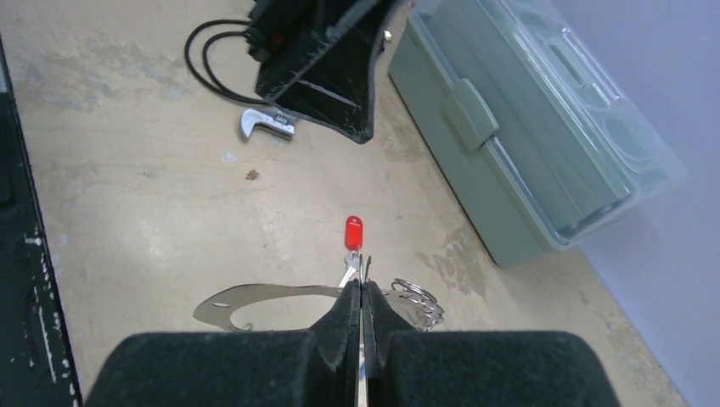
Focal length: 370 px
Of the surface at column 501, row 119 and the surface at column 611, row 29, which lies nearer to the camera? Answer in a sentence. The nearer one is the surface at column 501, row 119.
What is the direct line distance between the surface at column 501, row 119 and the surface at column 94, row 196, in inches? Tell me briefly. approx 18.8 inches
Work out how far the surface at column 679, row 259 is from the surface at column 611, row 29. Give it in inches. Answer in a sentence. It comes to 14.8 inches.
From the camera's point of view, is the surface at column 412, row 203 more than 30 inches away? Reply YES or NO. NO
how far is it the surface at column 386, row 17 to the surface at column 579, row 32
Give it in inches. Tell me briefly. Best guess: 23.0 inches.
